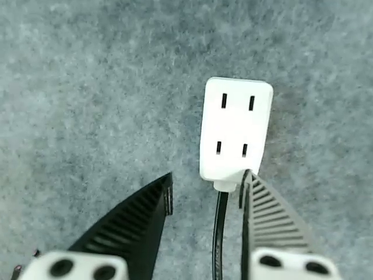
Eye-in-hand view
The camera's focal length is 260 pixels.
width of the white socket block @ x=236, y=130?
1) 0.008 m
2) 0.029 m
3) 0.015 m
2
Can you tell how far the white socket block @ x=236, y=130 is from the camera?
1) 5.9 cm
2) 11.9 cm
2
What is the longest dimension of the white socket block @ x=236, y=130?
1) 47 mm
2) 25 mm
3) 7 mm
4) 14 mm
1
